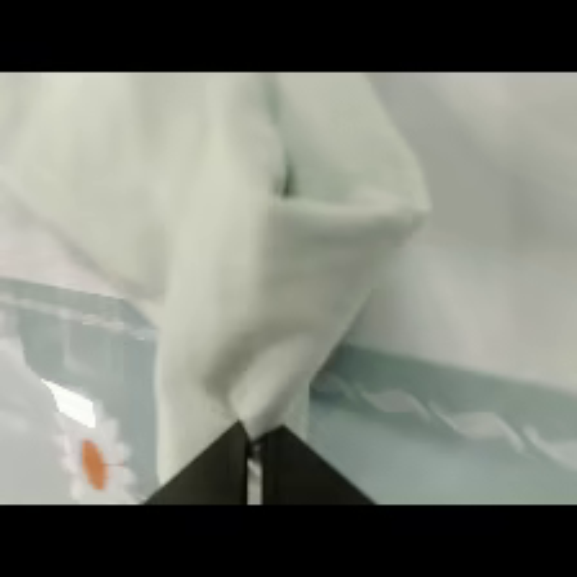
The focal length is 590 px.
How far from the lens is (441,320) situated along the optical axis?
0.678 ft

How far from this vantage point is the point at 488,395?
0.199m

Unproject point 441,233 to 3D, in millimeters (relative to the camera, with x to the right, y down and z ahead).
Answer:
(65, -30, 200)

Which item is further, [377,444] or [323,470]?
[377,444]

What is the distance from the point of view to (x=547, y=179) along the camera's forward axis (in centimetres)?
17.2

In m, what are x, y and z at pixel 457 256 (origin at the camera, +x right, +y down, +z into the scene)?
(0.069, -0.022, 0.198)

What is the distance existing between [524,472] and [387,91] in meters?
0.136

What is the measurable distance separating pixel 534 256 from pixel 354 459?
0.114 metres

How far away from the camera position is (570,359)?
0.177 m

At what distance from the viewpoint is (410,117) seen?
20.0 centimetres

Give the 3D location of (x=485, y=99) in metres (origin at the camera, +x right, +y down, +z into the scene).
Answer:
(0.072, -0.068, 0.181)

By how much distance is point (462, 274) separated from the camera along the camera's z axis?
19.7 centimetres

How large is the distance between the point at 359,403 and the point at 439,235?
0.077 meters

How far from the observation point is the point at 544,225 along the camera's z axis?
0.575 feet

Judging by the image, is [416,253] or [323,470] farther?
[416,253]

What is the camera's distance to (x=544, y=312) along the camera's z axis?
18.0 cm

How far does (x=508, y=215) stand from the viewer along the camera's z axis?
0.183 m

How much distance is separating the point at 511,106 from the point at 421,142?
3.1 centimetres
